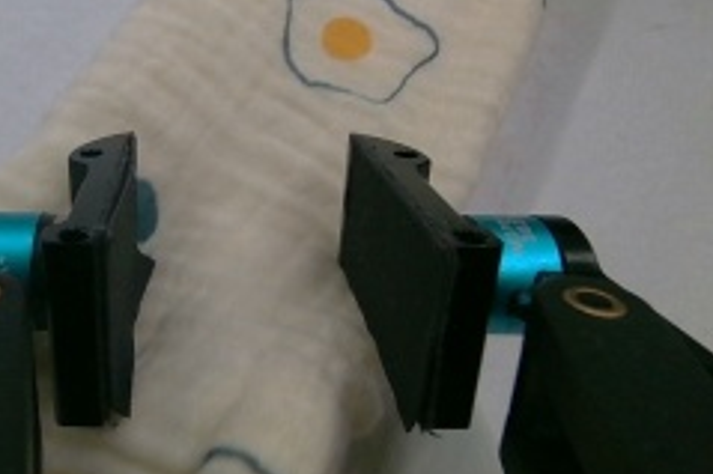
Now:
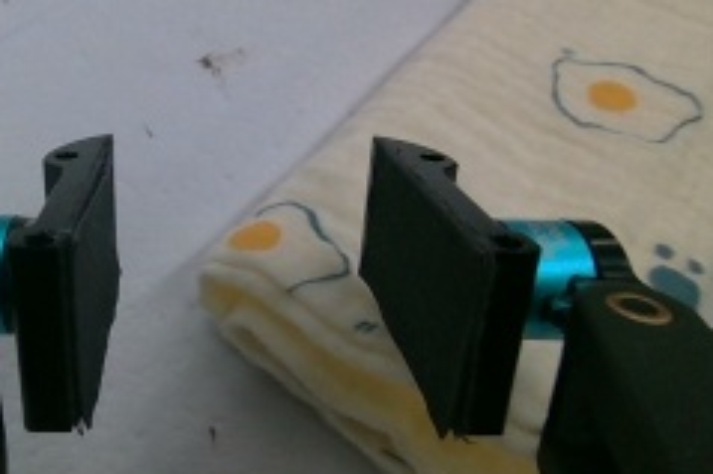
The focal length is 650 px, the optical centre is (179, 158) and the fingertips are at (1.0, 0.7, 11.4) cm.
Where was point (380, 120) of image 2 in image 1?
[84, 101]
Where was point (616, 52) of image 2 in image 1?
out of view
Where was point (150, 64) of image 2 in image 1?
out of view
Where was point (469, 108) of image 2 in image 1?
[190, 73]
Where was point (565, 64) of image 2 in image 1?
out of view
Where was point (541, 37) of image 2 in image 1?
out of view
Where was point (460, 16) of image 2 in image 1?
out of view
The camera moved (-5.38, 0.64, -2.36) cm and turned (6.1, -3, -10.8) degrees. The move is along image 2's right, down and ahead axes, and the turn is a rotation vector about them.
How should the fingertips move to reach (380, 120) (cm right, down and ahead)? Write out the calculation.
Same point in image 1: (84, 101)
Lens distortion: small
Without the rotation = (84, 101) rotated by (-6.1, 3, 10.8) degrees = (124, 157)
Shift in x = 124 − 380 = -256 px
Pixels from centre = 124 − 179 = -55 px
Depth = (focal length × move right − pixels from centre × move ahead) / shift = (650 × (-5.38) − (-55) × (-2.36)) / (-256) = (-3497 − 129.8) / (-256) = -3626.8 / (-256) = 14.2 cm
Right of the camera = (x − centre x) × depth / focal length = (380 − 179) × 14.2 / 650 = 4.4 cm
Down from the camera = (y − centre y) × depth / focal length = (120 − 158) × 14.2 / 650 = -0.8 cm
From the fingertips = (right, down, depth) − fingertips = (4.4, -0.8, 14.2) − (1.0, 0.7, 11.4) = (3.4, -1.5, 2.8) cm
Between the fingers? no
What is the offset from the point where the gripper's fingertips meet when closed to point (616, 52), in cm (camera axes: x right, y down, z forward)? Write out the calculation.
Same point in image 1: out of view, so can't triangulate
Depth by eye ≈ 16.0 cm
Right of the camera = (x − centre x) × depth / focal length = (616 − 179) × 16.0 / 650 = 10.8 cm
Down from the camera = (y − centre y) × depth / focal length = (52 − 158) × 16.0 / 650 = -2.6 cm
From the fingertips = (right, down, depth) − fingertips = (10.8, -2.6, 16.0) − (1.0, 0.7, 11.4) = (9.8, -3.3, 4.6) cm
Between the fingers? no
